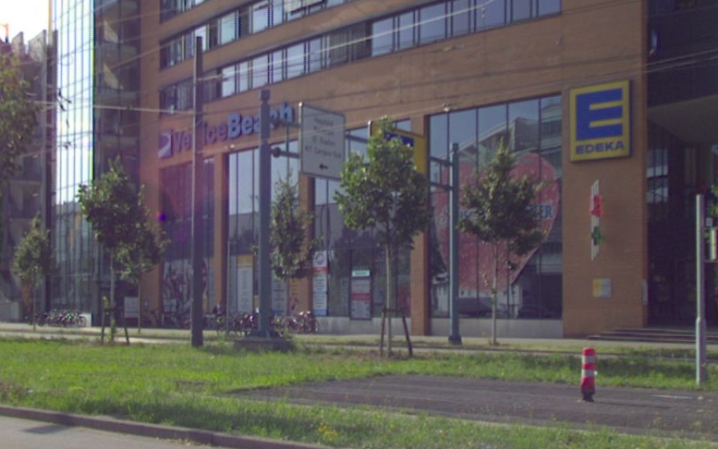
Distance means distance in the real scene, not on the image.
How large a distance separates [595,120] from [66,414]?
109ft

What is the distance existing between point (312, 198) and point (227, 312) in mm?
8828

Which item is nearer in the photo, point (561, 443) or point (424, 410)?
point (561, 443)

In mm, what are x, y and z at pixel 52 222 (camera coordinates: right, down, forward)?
(-22868, -221, 66575)

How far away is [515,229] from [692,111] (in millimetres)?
13863

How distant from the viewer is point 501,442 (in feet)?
30.6

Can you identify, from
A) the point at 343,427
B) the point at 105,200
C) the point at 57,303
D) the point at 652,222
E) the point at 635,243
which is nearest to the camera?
the point at 343,427

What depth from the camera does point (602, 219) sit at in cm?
3991

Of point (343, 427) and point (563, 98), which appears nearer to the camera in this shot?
point (343, 427)

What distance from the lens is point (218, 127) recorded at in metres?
55.6

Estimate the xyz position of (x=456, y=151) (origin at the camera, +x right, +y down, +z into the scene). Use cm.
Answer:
(366, -270, 3692)

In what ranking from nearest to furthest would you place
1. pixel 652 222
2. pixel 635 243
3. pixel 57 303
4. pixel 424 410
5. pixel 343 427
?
pixel 343 427 → pixel 424 410 → pixel 635 243 → pixel 652 222 → pixel 57 303

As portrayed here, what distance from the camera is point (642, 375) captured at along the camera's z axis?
63.8 ft

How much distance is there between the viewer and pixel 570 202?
40726 mm

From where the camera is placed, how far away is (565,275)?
1602 inches

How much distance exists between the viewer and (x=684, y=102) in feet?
137

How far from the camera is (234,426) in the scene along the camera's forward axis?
9.40 metres

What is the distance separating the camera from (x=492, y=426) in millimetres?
11039

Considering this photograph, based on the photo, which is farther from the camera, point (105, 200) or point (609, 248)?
point (609, 248)

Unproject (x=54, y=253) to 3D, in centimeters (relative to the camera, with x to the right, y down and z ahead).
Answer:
(-1832, 166, 5384)

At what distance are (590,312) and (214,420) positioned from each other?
31.8 metres

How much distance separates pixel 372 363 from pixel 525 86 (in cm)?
2245

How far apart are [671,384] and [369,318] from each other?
30.1 m
